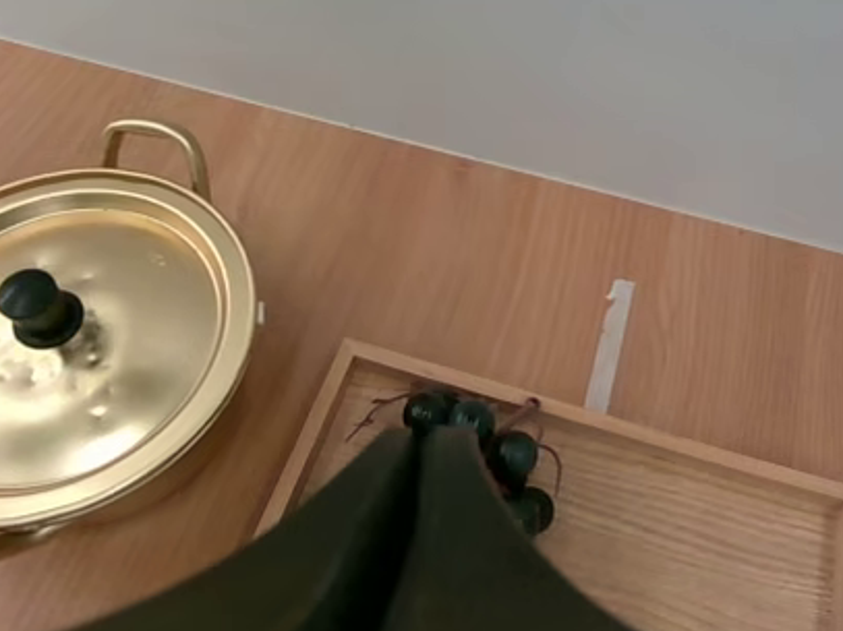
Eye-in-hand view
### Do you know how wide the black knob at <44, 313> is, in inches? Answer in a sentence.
The real width of the black knob at <44, 313> is roughly 1.3 in.

